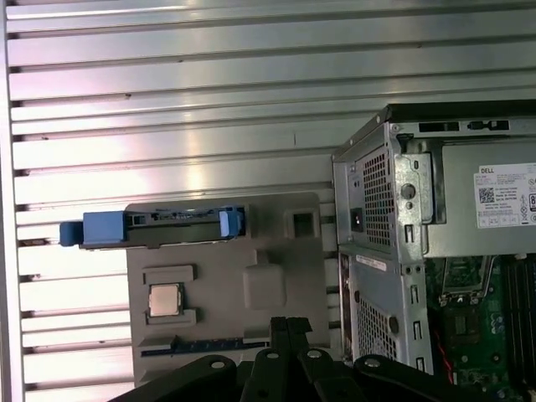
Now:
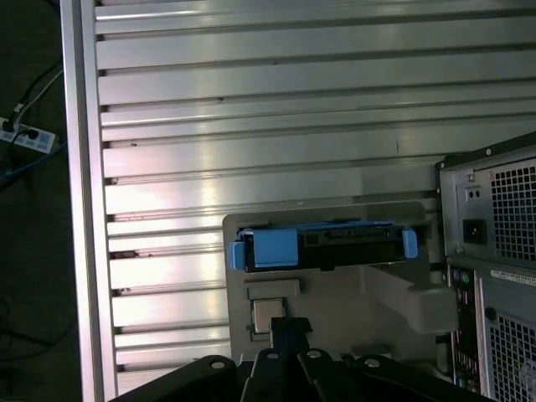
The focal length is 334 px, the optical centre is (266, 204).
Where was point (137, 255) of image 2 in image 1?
[47, 242]
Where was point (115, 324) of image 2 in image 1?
[23, 309]
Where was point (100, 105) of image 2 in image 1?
[11, 101]
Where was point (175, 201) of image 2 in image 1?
[83, 192]
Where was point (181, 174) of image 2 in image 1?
[88, 166]
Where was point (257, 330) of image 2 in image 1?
[152, 313]
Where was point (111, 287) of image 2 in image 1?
[20, 273]
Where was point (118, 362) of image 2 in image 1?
[25, 344]
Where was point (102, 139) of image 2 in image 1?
[12, 133]
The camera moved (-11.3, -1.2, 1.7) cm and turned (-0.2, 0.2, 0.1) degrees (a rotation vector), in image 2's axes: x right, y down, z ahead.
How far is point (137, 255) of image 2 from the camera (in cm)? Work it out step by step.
Match in image 1: (47, 242)
Lens distortion: small
Corrected for the turn = (47, 242) rotated by (0.2, -0.2, -0.1) degrees = (45, 241)
Disparity in x = 45 − 137 = -92 px
Pixels from centre = 45 − 266 = -221 px
Depth = (focal length × move right − pixels from centre × move ahead) / disparity = (334 × (-11.3) − (-221) × 1.7) / (-92) = (-3774.2 − (-375.7)) / (-92) = -3398.5 / (-92) = 36.9 cm
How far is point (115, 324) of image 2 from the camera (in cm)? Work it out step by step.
Match in image 1: (23, 309)
Lens distortion: small
Corrected for the turn = (23, 309) rotated by (0.2, -0.2, -0.1) degrees = (22, 308)
Disparity in x = 22 − 115 = -93 px
Pixels from centre = 22 − 266 = -244 px
Depth = (focal length × move right − pixels from centre × move ahead) / disparity = (334 × (-11.3) − (-244) × 1.7) / (-93) = (-3774.2 − (-414.8)) / (-93) = -3359.4 / (-93) = 36.1 cm
